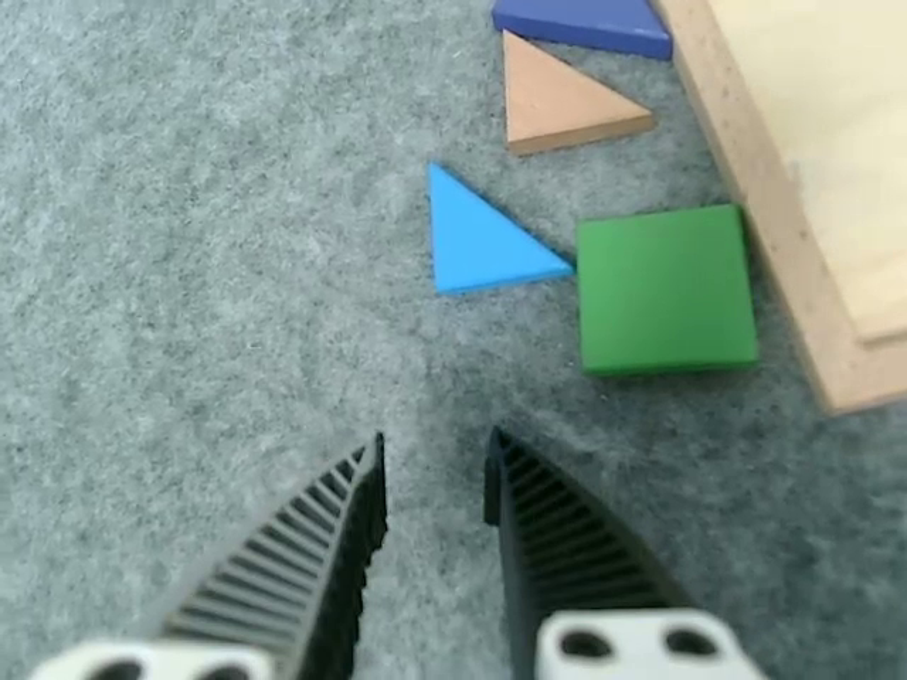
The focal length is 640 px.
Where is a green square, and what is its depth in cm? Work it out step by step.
Position in the image: (666, 301)
Edges: (580, 302), (749, 283)
Span in the image = sqrt((749 - 580)**2 + (302 - 283)**2) = 170 px
Actual span ~ 3.2 cm
Distance from the camera = focal length * actual span / span in the image = 640 * 3.2 / 170 = 12.0 cm
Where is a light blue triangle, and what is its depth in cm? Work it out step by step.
Position in the image: (483, 251)
Edges: (446, 292), (504, 215)
Span in the image = sqrt((504 - 446)**2 + (292 - 215)**2) = 96 px
Actual span ~ 2.2 cm
Distance from the camera = focal length * actual span / span in the image = 640 * 2.2 / 96 = 14.7 cm
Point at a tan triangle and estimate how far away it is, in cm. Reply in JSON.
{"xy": [559, 106], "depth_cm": 14.6}
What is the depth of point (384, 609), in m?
0.135
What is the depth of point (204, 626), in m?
0.079
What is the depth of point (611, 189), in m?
0.141
